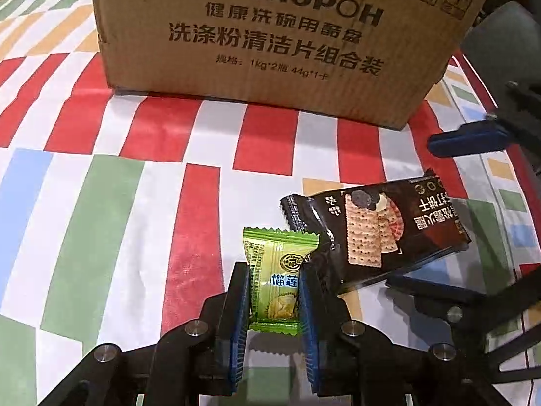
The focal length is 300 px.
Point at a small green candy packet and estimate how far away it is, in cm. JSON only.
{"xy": [278, 279], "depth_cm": 11.2}
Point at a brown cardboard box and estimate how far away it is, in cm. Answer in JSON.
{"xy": [278, 9], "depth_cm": 14.4}
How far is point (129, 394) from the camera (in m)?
0.060
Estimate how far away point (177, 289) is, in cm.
14.1
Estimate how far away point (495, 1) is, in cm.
152.9
